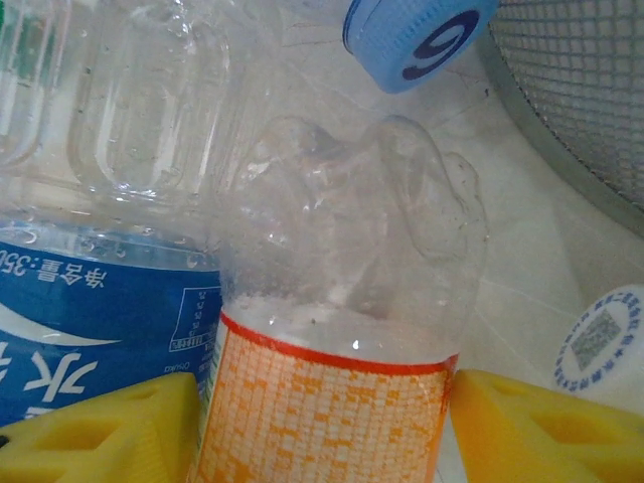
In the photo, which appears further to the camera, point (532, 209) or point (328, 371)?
point (532, 209)

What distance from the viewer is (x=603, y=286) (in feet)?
0.353

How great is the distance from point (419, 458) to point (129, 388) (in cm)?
5.8

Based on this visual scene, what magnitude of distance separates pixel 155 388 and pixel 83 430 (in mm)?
14

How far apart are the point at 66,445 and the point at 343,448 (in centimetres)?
4.8

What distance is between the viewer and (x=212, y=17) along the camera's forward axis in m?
0.136

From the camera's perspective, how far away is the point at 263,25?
0.437 feet

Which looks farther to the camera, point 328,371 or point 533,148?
point 533,148

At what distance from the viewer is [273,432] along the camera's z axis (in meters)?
0.070

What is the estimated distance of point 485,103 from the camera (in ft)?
0.380

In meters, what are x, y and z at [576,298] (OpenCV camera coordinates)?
(0.072, 0.015, 0.109)

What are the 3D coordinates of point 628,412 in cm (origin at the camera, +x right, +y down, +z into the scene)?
(5.4, 2.9, 6.8)

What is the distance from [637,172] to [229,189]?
107mm

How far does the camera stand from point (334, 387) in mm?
68

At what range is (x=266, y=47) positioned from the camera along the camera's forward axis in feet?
0.435

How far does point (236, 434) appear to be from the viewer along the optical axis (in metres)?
0.073

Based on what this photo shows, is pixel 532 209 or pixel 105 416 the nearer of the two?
pixel 105 416
